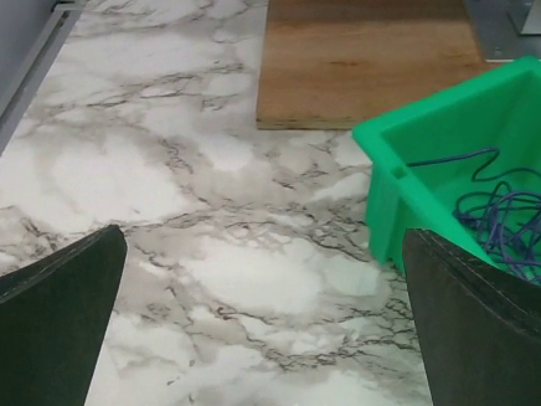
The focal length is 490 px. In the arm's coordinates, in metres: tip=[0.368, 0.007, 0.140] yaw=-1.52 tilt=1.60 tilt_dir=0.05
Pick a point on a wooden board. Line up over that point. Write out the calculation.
Wooden board: at (370, 36)
Where the gripper would land: (282, 382)
Gap right in the image ≈ 0.071 m
Gap up in the image ≈ 0.265 m
Image right, in the arm's axes = (cos(yaw), sin(yaw)) = (cos(-1.52), sin(-1.52)) = (0.051, -0.999)
Image up, in the arm's axes = (-sin(yaw), cos(yaw)) = (0.999, 0.051)
Move = gap right × image right + gap up × image up = 0.071 × (0.051, -0.999) + 0.265 × (0.999, 0.051) = (0.268, -0.057) m
Target = tip + move = (0.368, 0.007) + (0.268, -0.057) = (0.636, -0.050) m
Length of the move = √(0.268² + (-0.057)²) = 0.274 m
Lined up before the move (within 0.02 m)? 0.274 ≥ 0.02, so no
